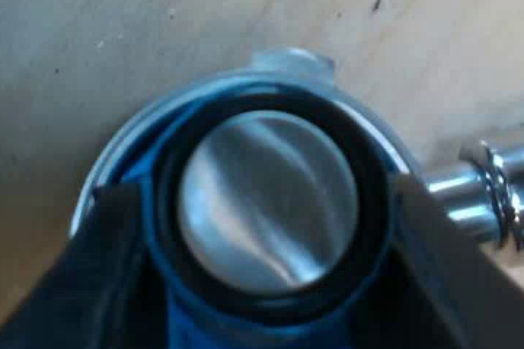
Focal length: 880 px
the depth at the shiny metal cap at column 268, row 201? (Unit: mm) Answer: Relative to the camera, the shiny metal cap at column 268, row 201 sits at a depth of 89mm.
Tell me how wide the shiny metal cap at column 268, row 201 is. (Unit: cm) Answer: To grasp the shiny metal cap at column 268, row 201, the gripper must open about 1.8cm.
